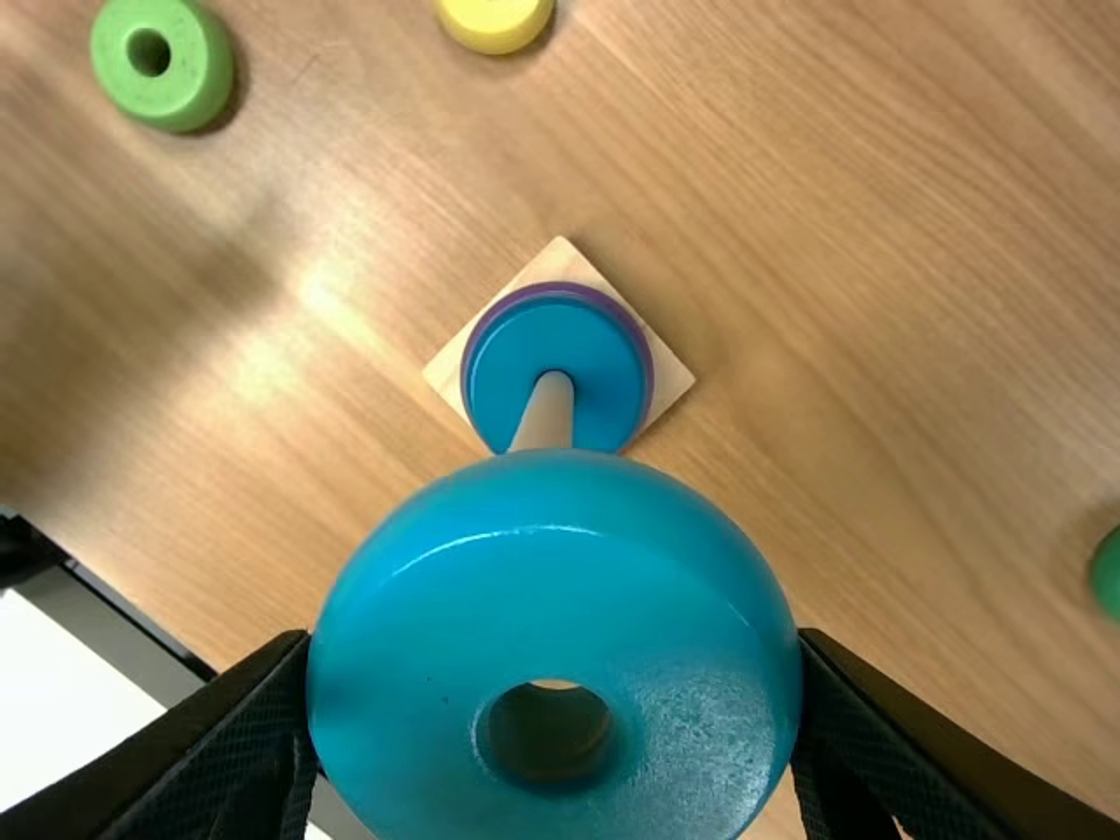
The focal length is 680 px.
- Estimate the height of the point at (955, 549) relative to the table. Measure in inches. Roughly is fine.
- About 0 inches
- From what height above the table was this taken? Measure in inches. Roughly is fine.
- About 12 inches
